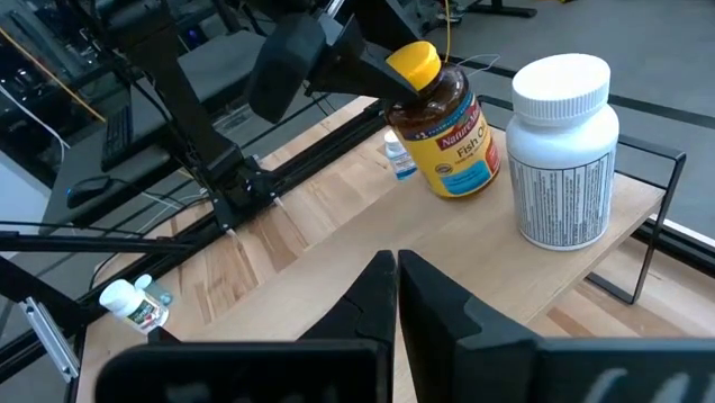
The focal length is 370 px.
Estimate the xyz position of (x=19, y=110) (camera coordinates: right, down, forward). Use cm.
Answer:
(-279.4, -74.9, 303.7)

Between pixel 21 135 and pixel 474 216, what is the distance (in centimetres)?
409.4

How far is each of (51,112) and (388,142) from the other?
3711 millimetres

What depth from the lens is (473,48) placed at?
2771 mm

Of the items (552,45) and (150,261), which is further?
(552,45)

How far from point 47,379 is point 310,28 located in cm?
74.2

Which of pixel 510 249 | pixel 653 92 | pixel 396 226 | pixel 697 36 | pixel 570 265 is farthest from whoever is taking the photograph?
pixel 697 36

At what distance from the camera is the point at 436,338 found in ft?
0.218

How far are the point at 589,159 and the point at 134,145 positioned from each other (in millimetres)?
1151

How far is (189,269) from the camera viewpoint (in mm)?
674

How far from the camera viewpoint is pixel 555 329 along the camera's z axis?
0.369 m

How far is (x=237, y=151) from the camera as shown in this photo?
636 millimetres

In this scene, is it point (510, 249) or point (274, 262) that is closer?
point (510, 249)

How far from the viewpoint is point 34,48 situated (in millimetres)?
2912

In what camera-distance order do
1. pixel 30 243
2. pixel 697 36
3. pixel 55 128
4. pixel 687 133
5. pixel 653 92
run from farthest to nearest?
pixel 55 128, pixel 697 36, pixel 653 92, pixel 687 133, pixel 30 243

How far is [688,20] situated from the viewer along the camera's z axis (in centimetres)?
211.7

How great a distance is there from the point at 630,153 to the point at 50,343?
2.716 ft

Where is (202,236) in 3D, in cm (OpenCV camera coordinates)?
(-29.7, 6.8, 70.2)

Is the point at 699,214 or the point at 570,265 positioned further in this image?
the point at 699,214

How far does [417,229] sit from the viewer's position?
34.1cm

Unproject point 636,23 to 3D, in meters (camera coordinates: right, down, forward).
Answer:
(1.804, -1.151, 2.288)

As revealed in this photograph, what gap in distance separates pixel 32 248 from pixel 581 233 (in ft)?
2.472

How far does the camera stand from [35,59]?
2.938m
